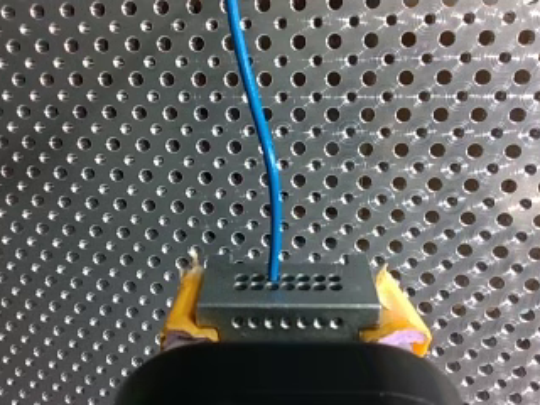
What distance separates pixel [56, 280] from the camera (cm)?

37.3 cm

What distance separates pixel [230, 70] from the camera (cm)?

30.2 cm

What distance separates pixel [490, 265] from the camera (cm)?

30.3 cm

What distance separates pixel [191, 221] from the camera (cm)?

33.6 cm

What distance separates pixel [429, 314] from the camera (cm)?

32.0 cm

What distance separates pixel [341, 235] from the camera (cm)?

31.6 cm

